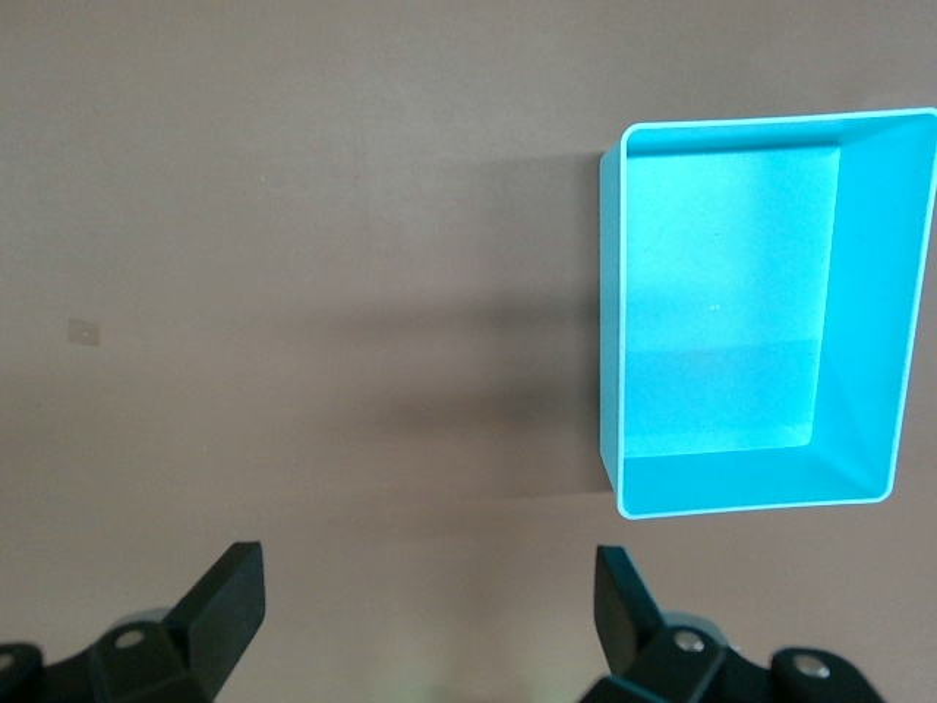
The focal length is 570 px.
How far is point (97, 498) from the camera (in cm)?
57.4
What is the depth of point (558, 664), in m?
0.64
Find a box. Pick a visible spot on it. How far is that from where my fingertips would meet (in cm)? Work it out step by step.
Where the fingertips would meet: at (434, 560), depth: about 16.4 cm
Box: at (864, 315), depth: about 49.6 cm
Ahead = object depth - fingertip depth = 49.6 - 16.4 = 33.2 cm
Right of the fingertips: about 35.7 cm
Down from the fingertips: about -9.3 cm
Distance = sqrt(ahead^2 + right^2 + down^2) = sqrt(33.2^2 + 35.7^2 + (-9.3)^2) = 49.6 cm
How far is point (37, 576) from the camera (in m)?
0.59
